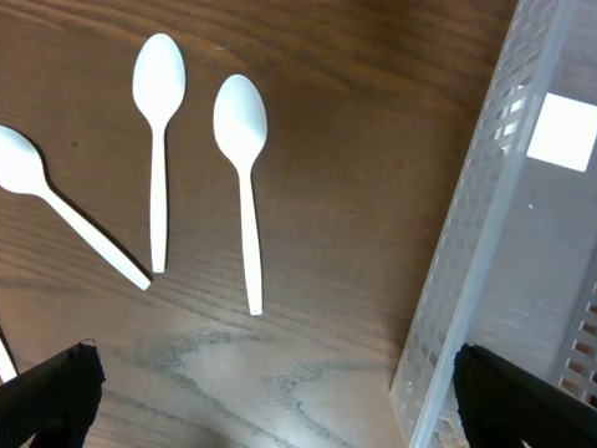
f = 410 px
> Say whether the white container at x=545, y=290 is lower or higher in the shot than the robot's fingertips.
higher
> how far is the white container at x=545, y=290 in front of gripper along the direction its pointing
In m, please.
about 0.161 m
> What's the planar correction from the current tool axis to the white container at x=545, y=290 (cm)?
right 19.0 cm, down 9.2 cm
